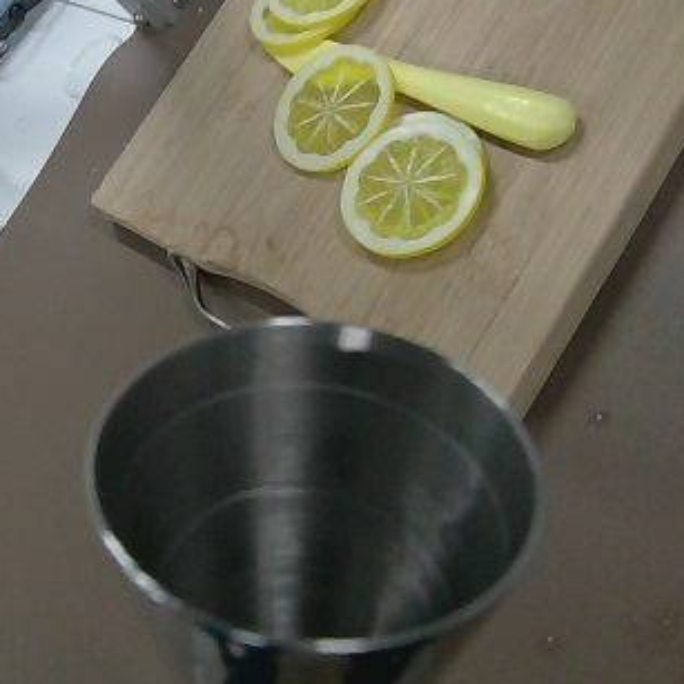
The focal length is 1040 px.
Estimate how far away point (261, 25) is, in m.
0.485
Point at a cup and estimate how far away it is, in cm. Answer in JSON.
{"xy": [346, 466], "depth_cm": 18.3}
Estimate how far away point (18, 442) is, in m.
0.479
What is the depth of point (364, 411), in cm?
18.0
